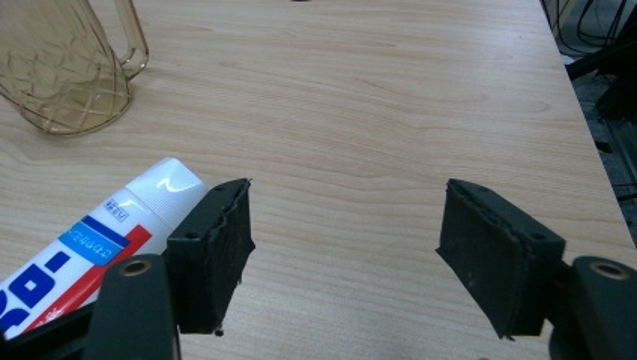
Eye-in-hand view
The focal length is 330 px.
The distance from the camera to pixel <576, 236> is 16.7 cm.
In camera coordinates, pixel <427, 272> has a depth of 15.7 cm.
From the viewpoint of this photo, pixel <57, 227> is 18.0 cm away.
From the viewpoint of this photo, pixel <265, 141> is 21.7 cm away.
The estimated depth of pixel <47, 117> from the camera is 21.4 cm.
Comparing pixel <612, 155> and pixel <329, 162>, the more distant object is pixel <612, 155>.
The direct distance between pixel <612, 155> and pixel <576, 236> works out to 105.6 cm.
